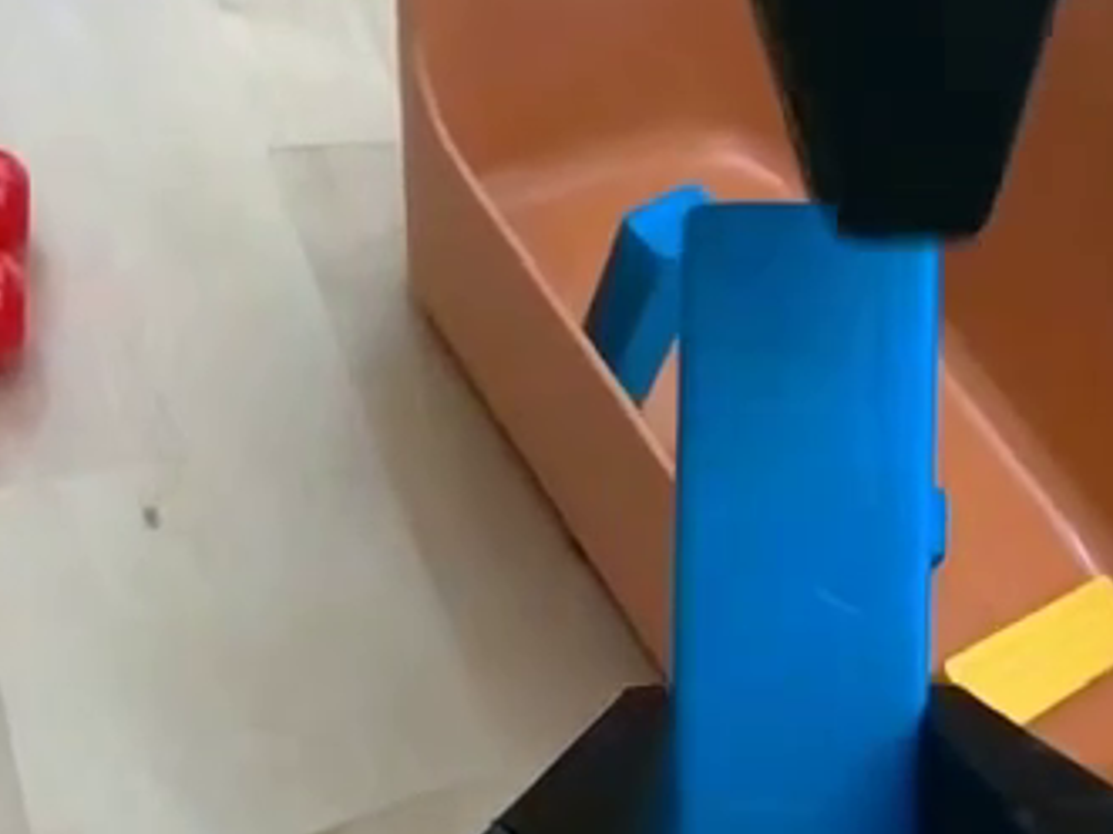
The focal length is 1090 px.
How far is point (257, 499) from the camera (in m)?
0.260
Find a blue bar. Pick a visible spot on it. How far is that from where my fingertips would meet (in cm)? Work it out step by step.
Where the fingertips would meet: pixel (789, 725), depth ≈ 10.9 cm
Blue bar: pixel (798, 603), depth ≈ 10.2 cm
Ahead = object depth - fingertip depth = 10.2 - 10.9 = -0.7 cm
Right of the fingertips ≈ 0.0 cm
Down from the fingertips ≈ -1.3 cm
Straight-line distance = √(ahead² + right² + down²) = √((-0.7)² + 0.0² + (-1.3)²) = 1.5 cm
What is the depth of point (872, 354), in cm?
10.2
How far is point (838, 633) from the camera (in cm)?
10.1
